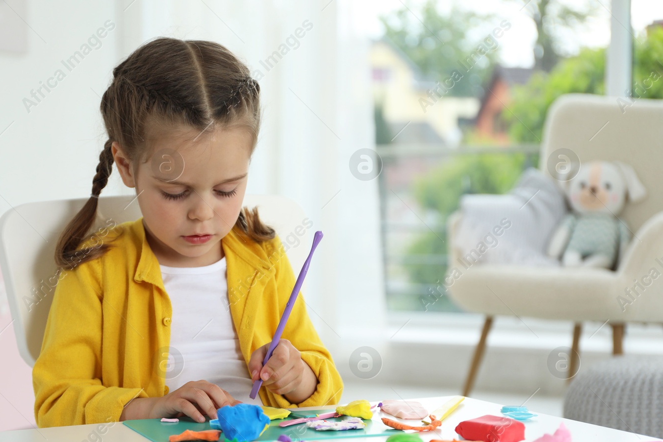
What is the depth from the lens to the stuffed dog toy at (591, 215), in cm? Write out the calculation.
Opposite edges: (608, 161), (587, 267)
Actual size across the view ~ 17.7 cm
Size in the image = sqrt((608 - 587)**2 + (267 - 161)**2) = 108 px
Focal length ~ 1780 px
Distance from the camera = focal length * actual size / size in the image = 1780 * 17.7 / 108 = 291.7 cm
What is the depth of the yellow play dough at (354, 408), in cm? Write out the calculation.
Opposite edges: (336, 407), (372, 413)
Actual size across the view ~ 2.9 cm
Size in the image = sqrt((372 - 336)**2 + (413 - 407)**2) = 36 px
Distance from the camera = focal length * actual size / size in the image = 1780 * 2.9 / 36 = 143.4 cm
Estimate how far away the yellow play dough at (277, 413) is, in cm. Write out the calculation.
Opposite edges: (261, 407), (290, 411)
Actual size across the view ~ 2.3 cm
Size in the image = sqrt((290 - 261)**2 + (411 - 407)**2) = 29 px
Distance from the camera = focal length * actual size / size in the image = 1780 * 2.3 / 29 = 141.2 cm
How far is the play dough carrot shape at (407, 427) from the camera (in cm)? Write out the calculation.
Opposite edges: (384, 424), (441, 421)
Actual size across the view ~ 4.3 cm
Size in the image = sqrt((441 - 384)**2 + (424 - 421)**2) = 57 px
Distance from the camera = focal length * actual size / size in the image = 1780 * 4.3 / 57 = 134.3 cm
